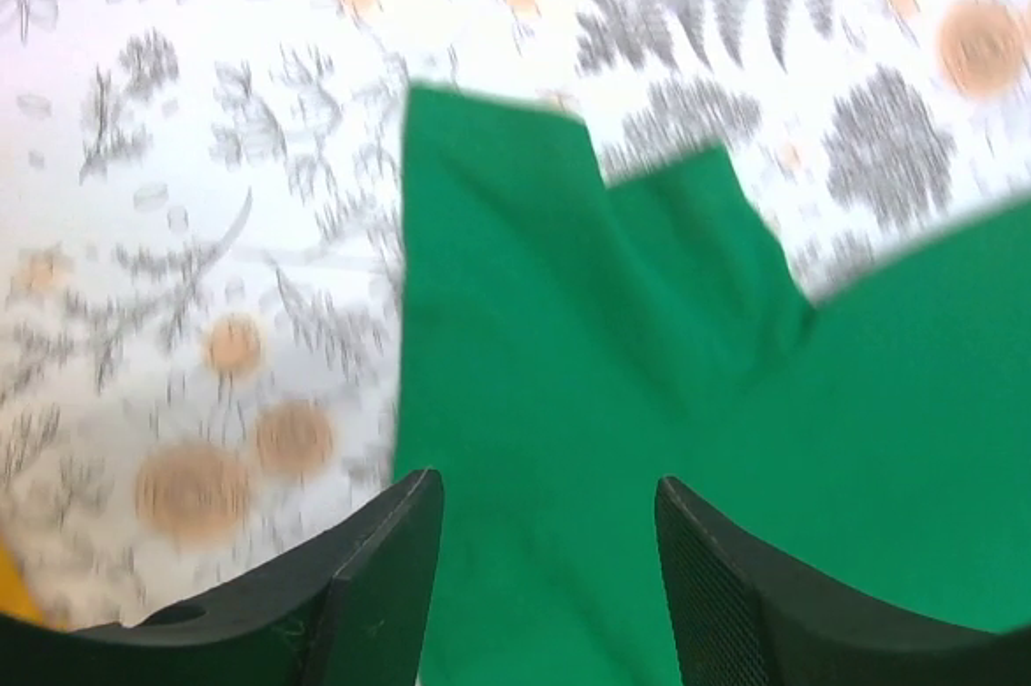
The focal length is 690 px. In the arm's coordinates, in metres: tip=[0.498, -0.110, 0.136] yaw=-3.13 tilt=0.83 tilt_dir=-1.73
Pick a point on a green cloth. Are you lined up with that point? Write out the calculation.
Green cloth: pixel (917, 433)
Where the gripper would land if it went straight down: (492, 436)
Error right in the image ≈ 0.179 m
Error up in the image ≈ -0.002 m
Image right, in the arm's axes = (cos(yaw), sin(yaw)) = (cos(-3.13), sin(-3.13)) = (-1.000, -0.012)
Image up, in the arm's axes = (-sin(yaw), cos(yaw)) = (0.012, -1.000)
Move = error right × image right + error up × image up = 0.179 × (-1.000, -0.012) + (-0.002) × (0.012, -1.000) = (-0.179, 0.000) m
Goal = tip + move = (0.498, -0.110) + (-0.179, 0.000) = (0.319, -0.110) m
Distance to move = √((-0.179)² + 0.000²) = 0.179 m
Lined up (within 0.02 m)? 0.179 ≥ 0.02, so no
